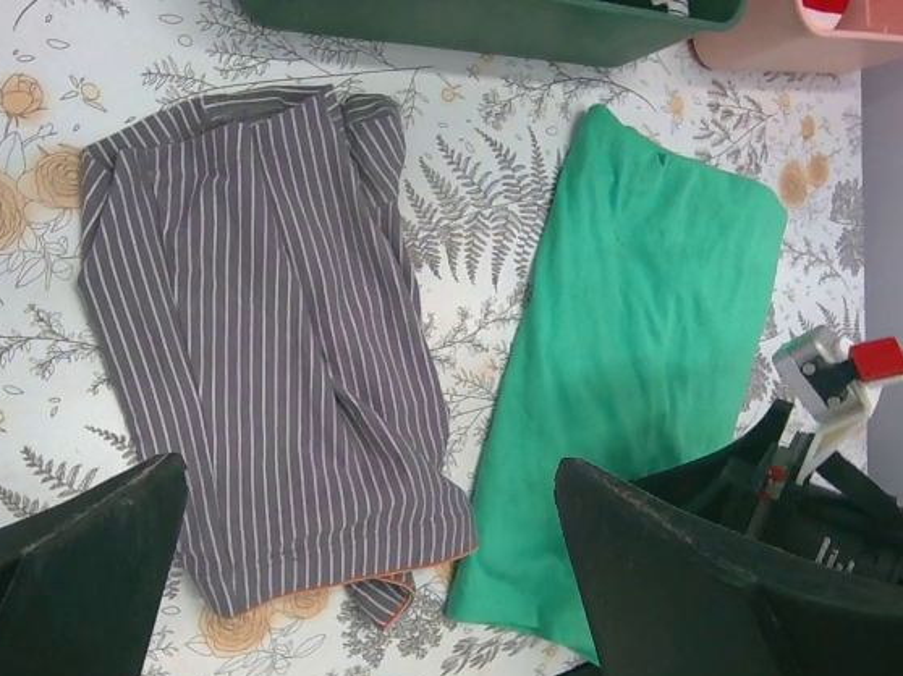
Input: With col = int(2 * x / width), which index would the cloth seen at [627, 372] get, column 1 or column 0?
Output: column 1
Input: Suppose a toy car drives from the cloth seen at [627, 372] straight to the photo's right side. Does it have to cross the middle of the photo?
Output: no
